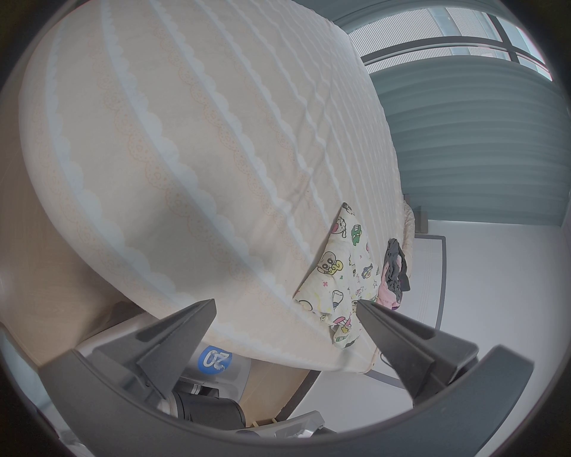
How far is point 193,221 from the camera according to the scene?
0.403 ft

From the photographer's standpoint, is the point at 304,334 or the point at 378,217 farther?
the point at 378,217

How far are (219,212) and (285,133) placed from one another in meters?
0.145

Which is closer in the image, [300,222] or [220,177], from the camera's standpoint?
[220,177]

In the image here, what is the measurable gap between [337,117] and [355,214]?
0.244m

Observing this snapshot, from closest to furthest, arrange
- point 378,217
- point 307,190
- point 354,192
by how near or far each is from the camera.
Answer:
point 307,190, point 354,192, point 378,217

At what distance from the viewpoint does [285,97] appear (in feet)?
0.630

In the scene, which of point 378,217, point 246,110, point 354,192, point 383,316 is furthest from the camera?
point 378,217

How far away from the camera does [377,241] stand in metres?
0.536

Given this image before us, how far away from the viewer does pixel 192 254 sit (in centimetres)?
12.3

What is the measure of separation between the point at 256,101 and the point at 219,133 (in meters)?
0.075

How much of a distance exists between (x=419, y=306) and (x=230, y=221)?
1.581m

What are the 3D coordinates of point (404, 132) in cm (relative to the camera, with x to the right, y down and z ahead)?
(108.1, -87.7, 103.3)

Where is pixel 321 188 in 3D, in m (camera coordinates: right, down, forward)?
(0.063, -0.070, 0.258)

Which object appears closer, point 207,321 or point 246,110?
point 207,321

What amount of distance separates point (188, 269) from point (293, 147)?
0.658ft

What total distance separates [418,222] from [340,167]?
1.845m

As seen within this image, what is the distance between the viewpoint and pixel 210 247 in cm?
13.4

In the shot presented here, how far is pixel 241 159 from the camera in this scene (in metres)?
0.152

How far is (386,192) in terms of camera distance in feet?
2.168

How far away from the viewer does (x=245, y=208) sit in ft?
0.520

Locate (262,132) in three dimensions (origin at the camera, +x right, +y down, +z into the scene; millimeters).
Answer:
(-29, -118, 169)

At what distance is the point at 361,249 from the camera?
32.2cm
